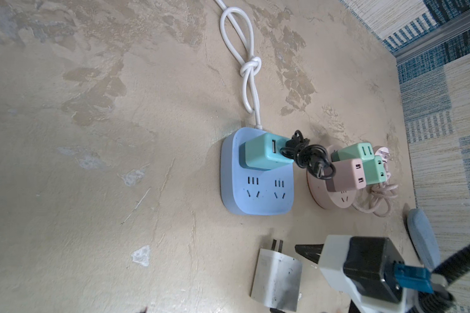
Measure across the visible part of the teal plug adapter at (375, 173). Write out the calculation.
Physical size ≈ 3.7 cm
Opposite edges: (372, 159), (377, 183)
Size in the image = sqrt((377 - 372)^2 + (183 - 159)^2) = 25 px
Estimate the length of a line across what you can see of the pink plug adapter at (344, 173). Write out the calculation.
Physical size ≈ 4.7 cm
Opposite edges: (342, 160), (347, 190)
Size in the image = sqrt((347 - 342)^2 + (190 - 160)^2) = 30 px
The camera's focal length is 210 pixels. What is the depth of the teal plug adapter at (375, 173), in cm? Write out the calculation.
Distance from the camera = focal length * physical size / size in the image = 210 * 3.7 / 25 = 31.1 cm
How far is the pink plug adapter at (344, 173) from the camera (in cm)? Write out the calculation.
Distance from the camera = focal length * physical size / size in the image = 210 * 4.7 / 30 = 32.9 cm
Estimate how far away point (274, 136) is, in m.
0.220
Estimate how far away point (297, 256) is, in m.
0.302
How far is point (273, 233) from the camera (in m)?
0.279
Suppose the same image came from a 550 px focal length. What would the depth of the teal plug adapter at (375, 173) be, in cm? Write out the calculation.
Distance from the camera = focal length * physical size / size in the image = 550 * 3.7 / 25 = 81.4 cm
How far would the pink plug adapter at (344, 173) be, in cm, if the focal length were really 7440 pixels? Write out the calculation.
Distance from the camera = focal length * physical size / size in the image = 7440 * 4.7 / 30 = 1165.6 cm
